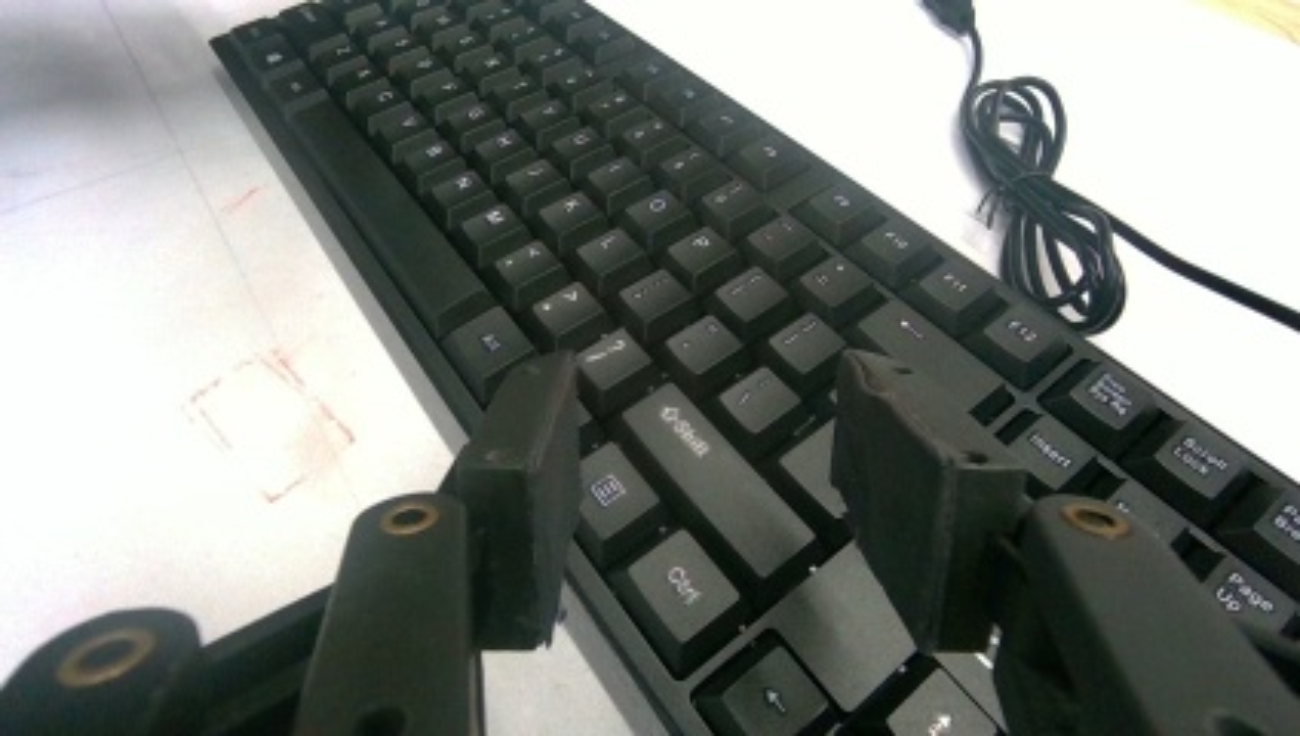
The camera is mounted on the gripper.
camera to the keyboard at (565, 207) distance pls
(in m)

0.182 m

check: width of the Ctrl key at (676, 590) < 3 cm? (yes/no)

Yes

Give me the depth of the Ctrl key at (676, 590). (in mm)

121 mm

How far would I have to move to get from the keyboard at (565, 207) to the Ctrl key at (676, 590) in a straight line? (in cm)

10.7 cm

